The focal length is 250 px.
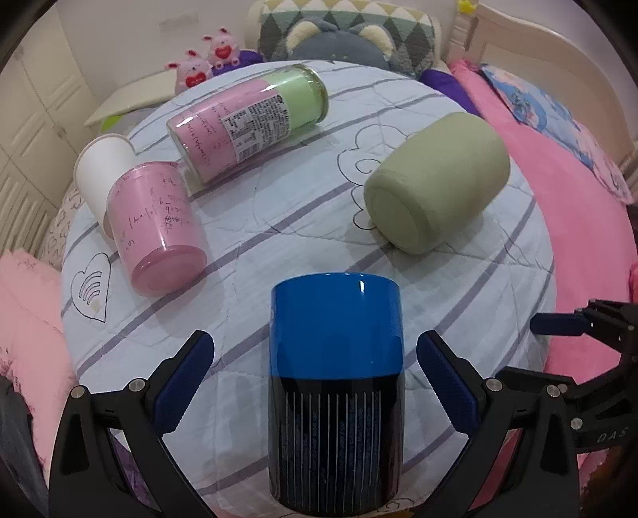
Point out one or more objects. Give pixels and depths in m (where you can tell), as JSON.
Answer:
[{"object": "grey bear pillow", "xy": [339, 44]}, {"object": "pink cup", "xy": [159, 231], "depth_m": 0.115}, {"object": "round striped cushion", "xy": [499, 279], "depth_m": 0.155}, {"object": "green cup", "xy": [434, 183], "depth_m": 0.118}, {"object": "white cup", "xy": [103, 171]}, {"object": "pink blanket", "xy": [578, 223]}]

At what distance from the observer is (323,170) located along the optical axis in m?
0.198

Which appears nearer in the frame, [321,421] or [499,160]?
[321,421]

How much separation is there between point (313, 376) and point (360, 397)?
0.065ft

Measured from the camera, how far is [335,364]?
0.086 meters

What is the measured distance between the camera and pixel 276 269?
16.2 centimetres

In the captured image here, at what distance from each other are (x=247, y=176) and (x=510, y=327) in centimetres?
24.8

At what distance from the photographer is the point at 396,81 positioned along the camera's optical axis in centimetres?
27.4

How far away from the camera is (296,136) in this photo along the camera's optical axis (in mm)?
217

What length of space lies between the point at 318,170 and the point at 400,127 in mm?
117

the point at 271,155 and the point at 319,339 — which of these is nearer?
the point at 319,339

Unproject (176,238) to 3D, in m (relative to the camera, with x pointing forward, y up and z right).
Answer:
(0.121, 0.013, -0.075)

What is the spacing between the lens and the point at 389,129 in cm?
22.3

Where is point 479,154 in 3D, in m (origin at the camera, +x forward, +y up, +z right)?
(0.121, 0.069, 0.107)

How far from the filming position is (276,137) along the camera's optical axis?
0.615 ft

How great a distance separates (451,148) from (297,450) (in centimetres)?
17.5

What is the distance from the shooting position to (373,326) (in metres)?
0.093

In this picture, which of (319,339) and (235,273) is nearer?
(319,339)
